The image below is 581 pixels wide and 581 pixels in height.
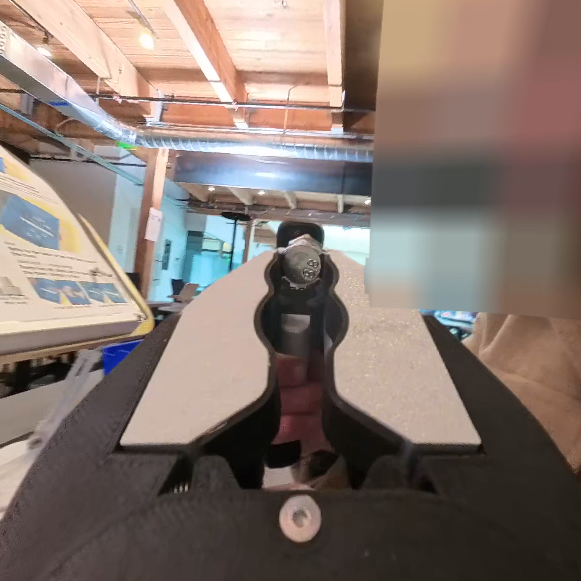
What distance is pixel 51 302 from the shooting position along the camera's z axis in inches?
13.67

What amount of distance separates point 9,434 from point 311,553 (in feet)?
1.913

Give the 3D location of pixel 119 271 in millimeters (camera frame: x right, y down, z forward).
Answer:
(-245, -29, 499)

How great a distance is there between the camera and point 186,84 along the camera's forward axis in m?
4.235

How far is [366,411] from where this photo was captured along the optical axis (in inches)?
2.68

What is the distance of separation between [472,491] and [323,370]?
202mm

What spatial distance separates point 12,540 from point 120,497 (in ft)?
0.048

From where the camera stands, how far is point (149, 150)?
4.692 meters

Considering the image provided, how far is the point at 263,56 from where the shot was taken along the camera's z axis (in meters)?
3.579

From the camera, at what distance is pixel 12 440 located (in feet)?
1.493

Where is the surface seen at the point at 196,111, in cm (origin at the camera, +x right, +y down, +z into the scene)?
(-124.2, -241.6, 453.3)

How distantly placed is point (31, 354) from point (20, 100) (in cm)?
596.6

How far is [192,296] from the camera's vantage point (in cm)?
403.0

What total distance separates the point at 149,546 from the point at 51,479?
0.024 m

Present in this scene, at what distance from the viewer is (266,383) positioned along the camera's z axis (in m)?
0.074

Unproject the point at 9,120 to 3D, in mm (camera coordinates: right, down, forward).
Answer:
(-4009, -2449, 4955)

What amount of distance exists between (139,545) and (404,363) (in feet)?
0.192

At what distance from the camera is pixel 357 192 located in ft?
14.780
